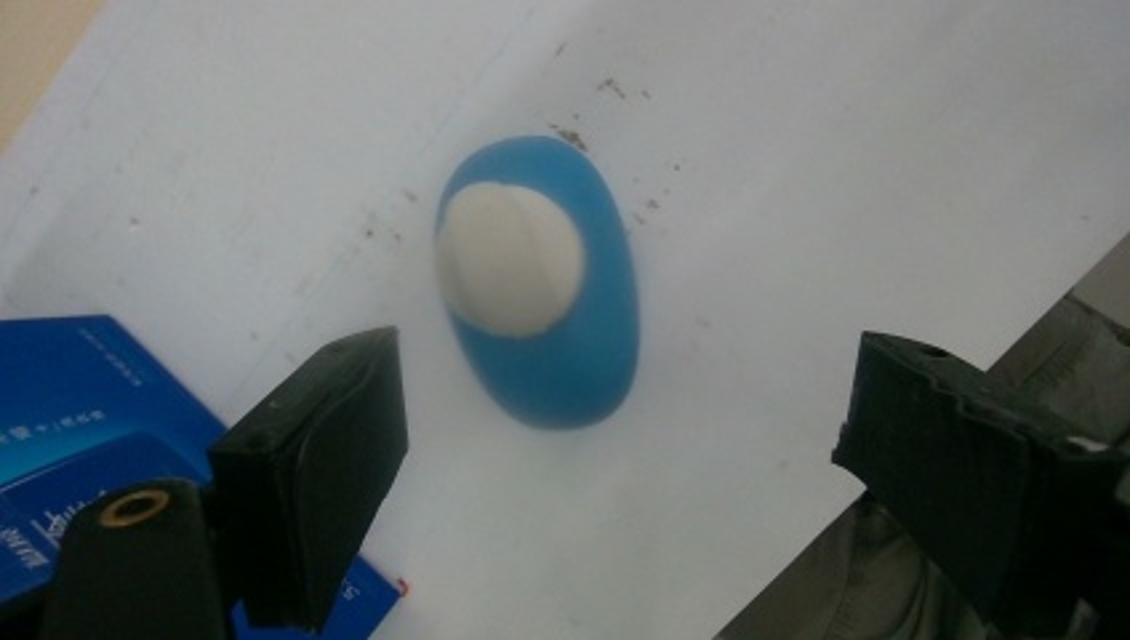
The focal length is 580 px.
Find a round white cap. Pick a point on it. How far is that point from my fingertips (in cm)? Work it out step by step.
Where the fingertips would meet: pixel (615, 358), depth ≈ 11.4 cm
Round white cap: pixel (510, 260), depth ≈ 12.1 cm
Ahead = object depth - fingertip depth = 12.1 - 11.4 = 0.7 cm
Right of the fingertips ≈ -2.1 cm
Down from the fingertips ≈ -2.0 cm
Distance = √(ahead² + right² + down²) = √(0.7² + (-2.1)² + (-2.0)²) = 3.0 cm
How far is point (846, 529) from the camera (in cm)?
45.2
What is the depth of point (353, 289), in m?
0.331
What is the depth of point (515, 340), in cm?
13.2
